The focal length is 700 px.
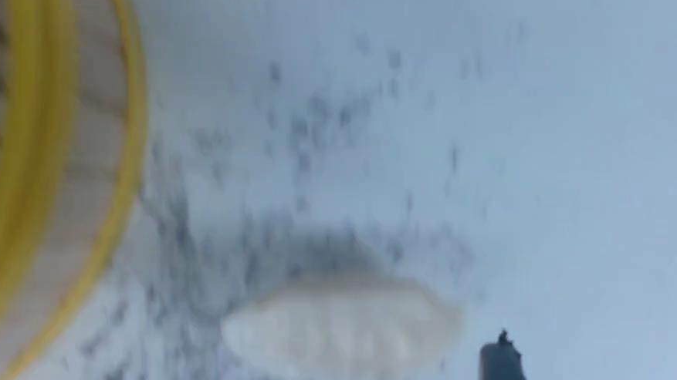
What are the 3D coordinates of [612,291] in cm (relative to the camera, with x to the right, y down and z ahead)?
(7.8, 2.9, 19.4)

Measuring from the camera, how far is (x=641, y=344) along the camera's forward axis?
0.192 metres

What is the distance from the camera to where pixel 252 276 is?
19.8 cm

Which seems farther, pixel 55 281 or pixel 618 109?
pixel 618 109

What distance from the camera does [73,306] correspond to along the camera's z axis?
0.627 feet

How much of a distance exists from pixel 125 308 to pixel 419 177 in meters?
0.090

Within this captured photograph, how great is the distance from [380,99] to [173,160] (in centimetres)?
6.1

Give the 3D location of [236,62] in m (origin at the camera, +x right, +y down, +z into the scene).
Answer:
(-0.029, -0.036, 0.204)

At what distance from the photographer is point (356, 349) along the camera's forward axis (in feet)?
0.640

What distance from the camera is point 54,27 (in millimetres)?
141

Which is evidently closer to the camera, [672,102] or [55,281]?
[55,281]

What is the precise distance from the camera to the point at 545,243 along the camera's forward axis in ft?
0.642

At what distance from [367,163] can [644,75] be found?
0.275ft

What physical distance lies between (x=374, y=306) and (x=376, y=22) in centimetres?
8.1

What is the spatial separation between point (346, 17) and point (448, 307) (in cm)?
8.8

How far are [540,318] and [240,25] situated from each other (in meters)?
0.120

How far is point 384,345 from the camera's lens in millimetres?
195

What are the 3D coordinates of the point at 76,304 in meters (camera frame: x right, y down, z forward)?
(-0.071, 0.031, 0.194)

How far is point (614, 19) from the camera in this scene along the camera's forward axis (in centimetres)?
20.1

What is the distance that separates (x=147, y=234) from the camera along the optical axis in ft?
0.656
